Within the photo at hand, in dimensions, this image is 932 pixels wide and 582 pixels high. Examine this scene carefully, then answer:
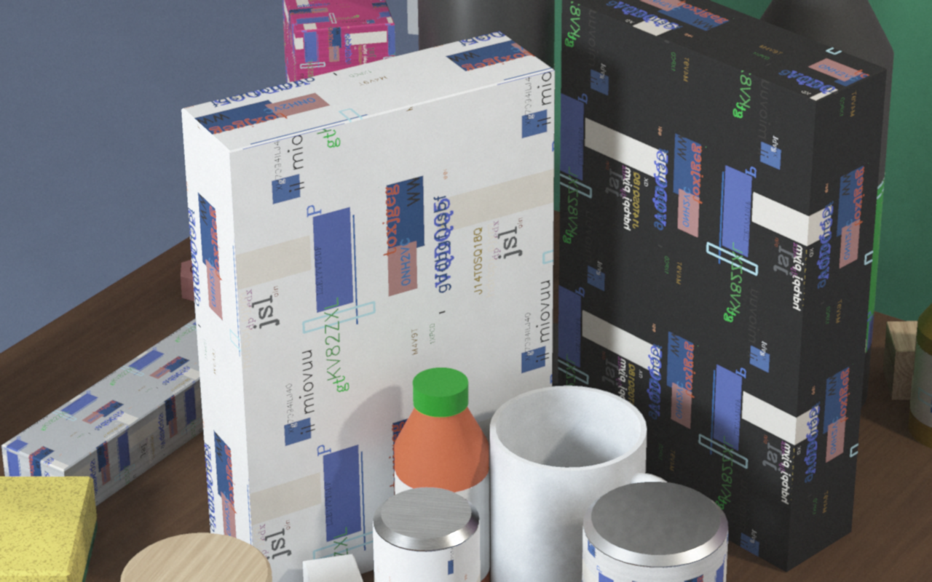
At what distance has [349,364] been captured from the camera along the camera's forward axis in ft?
4.727

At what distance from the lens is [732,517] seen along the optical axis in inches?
60.10

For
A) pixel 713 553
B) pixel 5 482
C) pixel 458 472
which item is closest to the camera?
pixel 713 553

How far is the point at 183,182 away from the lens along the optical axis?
12.004 feet

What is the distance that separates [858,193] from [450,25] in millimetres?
360

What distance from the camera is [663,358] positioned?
1.522m

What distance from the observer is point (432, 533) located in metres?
1.314

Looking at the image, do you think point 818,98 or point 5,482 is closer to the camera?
point 818,98

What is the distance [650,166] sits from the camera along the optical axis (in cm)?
147.3

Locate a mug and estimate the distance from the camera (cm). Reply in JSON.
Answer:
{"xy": [552, 495], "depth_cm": 142.2}

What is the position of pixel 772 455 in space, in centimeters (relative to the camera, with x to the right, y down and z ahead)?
(17.0, 9.1, 148.2)

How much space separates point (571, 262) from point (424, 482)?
0.610ft

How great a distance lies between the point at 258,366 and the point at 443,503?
14.0cm

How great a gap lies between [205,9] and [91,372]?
2512 mm

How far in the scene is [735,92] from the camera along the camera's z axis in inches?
55.23

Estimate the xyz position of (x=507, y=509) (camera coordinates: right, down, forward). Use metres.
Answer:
(0.023, 0.118, 1.445)

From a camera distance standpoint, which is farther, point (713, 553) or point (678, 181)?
point (678, 181)

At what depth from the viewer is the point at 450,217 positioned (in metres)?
1.431
